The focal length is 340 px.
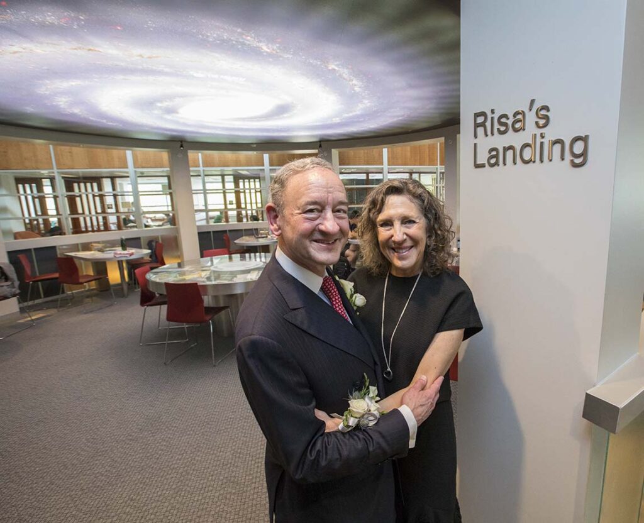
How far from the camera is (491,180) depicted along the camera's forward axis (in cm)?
135

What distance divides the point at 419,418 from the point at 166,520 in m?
1.93

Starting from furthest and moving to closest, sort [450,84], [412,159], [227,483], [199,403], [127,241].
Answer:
[412,159] → [127,241] → [450,84] → [199,403] → [227,483]

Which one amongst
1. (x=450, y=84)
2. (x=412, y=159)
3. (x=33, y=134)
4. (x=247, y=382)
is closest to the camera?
(x=247, y=382)

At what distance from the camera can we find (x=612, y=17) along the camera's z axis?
966 mm

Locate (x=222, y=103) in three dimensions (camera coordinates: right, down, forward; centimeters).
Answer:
(-147, -234, 503)

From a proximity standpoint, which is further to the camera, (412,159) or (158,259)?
(412,159)

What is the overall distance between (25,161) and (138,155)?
2550mm

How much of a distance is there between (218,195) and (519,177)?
1087 cm

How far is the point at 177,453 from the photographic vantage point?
2.60 metres

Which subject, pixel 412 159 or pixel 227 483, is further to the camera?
pixel 412 159

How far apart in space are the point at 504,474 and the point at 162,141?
8.98 metres

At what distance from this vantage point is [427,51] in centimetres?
361

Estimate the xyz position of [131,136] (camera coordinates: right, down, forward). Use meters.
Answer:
(-4.17, -2.74, 7.43)

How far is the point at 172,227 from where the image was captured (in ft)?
30.2

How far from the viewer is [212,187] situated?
36.3ft

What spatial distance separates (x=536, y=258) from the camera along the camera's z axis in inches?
49.1

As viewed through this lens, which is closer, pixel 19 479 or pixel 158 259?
pixel 19 479

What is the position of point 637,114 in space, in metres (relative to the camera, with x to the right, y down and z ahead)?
(0.98, -0.46, 1.05)

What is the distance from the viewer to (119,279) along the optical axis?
8.51m

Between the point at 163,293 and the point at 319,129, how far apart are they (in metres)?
5.02

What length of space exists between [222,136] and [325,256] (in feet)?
25.3

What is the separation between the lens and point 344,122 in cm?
684
